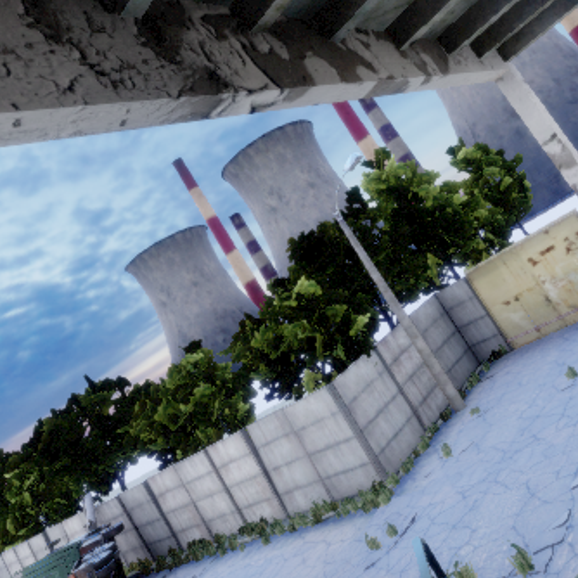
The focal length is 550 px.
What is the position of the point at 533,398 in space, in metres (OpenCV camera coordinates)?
(7.91, 3.41, 17.89)

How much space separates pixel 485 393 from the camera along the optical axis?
21.4 meters

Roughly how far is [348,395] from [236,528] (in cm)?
960

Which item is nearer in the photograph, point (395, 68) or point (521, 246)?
point (395, 68)

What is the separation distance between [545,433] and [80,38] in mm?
15571

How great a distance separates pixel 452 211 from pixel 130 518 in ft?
73.7

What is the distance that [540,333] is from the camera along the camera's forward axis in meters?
23.1

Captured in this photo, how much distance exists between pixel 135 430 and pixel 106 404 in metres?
10.5

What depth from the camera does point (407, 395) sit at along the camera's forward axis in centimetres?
2176

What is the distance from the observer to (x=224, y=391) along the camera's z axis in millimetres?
27567

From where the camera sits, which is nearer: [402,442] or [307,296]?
[402,442]

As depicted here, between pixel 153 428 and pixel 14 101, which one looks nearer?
pixel 14 101

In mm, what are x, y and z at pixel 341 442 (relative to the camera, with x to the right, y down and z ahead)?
(1951, 5044, 20194)

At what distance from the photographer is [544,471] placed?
13.6 metres

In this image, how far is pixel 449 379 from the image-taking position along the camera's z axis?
2162 cm

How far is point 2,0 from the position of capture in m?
2.83

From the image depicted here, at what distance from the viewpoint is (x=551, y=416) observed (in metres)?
15.9

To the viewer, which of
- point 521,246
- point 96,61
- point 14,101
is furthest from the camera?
point 521,246

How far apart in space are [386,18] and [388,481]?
1647 centimetres

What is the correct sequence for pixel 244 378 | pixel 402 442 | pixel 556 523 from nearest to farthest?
pixel 556 523
pixel 402 442
pixel 244 378

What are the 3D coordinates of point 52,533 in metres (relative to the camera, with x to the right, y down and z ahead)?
(-14.14, 14.44, 39.38)

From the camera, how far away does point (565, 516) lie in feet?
37.6

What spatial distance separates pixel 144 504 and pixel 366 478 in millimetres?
14377
